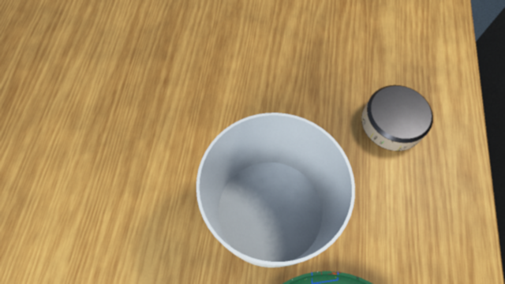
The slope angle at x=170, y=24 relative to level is 0°.
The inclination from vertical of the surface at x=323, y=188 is 5°.
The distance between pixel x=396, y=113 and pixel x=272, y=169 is 17.5 cm.
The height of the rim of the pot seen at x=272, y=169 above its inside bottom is 11.3 cm.
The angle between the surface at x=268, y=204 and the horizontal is 0°.
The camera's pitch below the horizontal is 66°.
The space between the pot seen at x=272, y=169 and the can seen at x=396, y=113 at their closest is 9.8 cm.
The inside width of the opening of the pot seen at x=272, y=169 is 14.6 cm.
